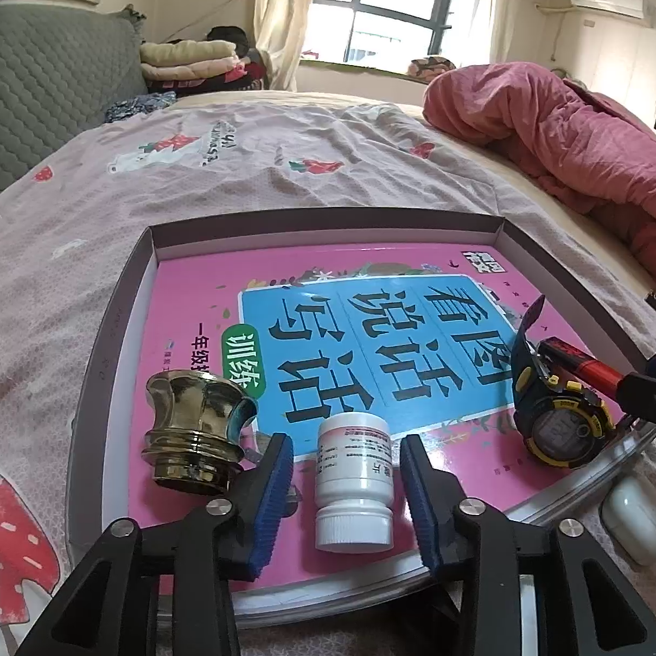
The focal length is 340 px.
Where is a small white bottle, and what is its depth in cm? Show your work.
Position in the image: (353, 463)
Edges: (316, 482), (393, 482)
Size in the image = 393 - 316 = 77 px
Physical size: about 2.5 cm
Distance from the camera = focal length * physical size / size in the image = 340 * 2.5 / 77 = 11.0 cm
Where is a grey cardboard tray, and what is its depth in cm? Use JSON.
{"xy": [97, 490], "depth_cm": 8.9}
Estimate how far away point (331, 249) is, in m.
0.240
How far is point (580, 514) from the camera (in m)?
0.131
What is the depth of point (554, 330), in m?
0.212
